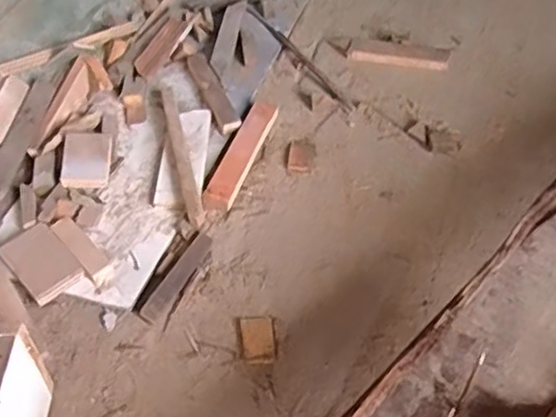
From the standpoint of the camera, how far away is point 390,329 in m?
0.67

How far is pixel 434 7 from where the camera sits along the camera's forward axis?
1066mm

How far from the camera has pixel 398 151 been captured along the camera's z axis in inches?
33.23

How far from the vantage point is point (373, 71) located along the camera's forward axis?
0.96m

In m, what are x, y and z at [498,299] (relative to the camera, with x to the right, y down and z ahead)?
(0.197, 0.082, 0.583)

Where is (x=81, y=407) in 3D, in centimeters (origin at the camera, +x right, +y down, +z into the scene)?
(-19.3, 19.5, 61.7)

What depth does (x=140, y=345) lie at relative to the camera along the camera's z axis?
66.6 cm

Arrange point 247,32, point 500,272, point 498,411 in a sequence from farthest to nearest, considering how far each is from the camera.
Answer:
point 247,32 → point 500,272 → point 498,411

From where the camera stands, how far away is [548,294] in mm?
587

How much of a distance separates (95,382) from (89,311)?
0.282 ft

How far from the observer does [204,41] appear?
100.5 centimetres

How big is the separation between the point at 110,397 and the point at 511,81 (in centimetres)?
68.4

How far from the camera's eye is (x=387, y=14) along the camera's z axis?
1064 millimetres

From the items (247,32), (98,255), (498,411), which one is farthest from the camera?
(247,32)

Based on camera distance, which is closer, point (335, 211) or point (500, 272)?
point (500, 272)

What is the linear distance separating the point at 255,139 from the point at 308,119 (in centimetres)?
8.7

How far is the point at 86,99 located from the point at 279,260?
39.0cm

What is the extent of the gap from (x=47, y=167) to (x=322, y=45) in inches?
18.41

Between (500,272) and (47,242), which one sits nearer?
(500,272)

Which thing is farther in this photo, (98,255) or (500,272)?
(98,255)

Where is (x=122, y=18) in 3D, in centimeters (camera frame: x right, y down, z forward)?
(-24.6, -30.1, 100.9)

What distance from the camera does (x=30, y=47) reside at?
905 millimetres

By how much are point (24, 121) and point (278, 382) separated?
1.592ft
